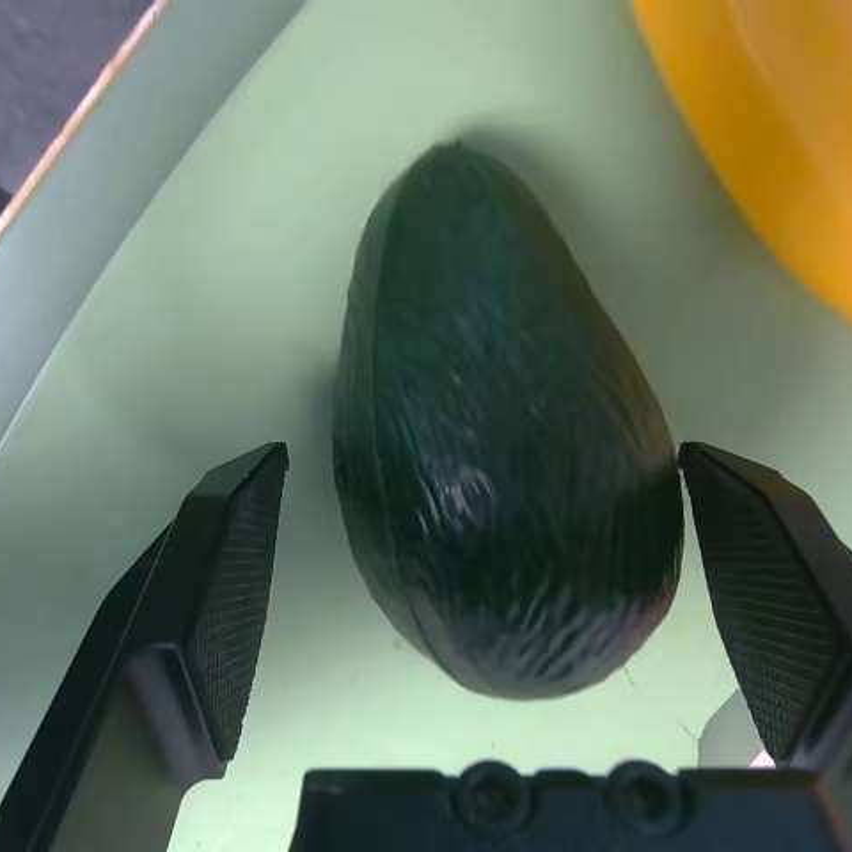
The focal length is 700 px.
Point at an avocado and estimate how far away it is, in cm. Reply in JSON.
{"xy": [503, 451], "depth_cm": 10.4}
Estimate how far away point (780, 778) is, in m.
0.06
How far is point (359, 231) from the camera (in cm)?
13.7
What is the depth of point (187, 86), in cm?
12.7
